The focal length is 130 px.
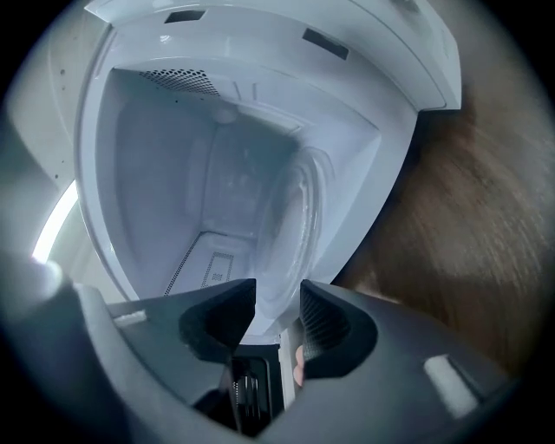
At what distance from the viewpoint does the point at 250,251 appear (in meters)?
0.365

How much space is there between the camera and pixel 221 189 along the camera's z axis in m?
0.324

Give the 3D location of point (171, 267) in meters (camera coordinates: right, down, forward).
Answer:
(-0.225, 0.105, 0.220)

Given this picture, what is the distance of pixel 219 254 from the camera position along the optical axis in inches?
12.89

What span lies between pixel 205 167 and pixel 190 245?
20.4 centimetres

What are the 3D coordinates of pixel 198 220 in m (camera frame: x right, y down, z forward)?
(-0.228, 0.009, 0.338)

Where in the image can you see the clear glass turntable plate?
[298, 208]

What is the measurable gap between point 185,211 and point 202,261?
129 mm

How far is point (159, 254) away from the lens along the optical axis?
192 millimetres

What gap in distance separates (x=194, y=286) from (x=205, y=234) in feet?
0.530

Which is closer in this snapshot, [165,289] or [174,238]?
[165,289]

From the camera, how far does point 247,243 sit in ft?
1.269

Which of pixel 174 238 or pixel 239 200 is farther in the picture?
pixel 239 200

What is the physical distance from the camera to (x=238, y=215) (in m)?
0.364

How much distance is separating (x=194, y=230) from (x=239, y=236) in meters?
0.133

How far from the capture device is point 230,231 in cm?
38.3

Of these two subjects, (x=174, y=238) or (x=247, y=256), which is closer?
(x=174, y=238)

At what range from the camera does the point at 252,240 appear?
0.397 m
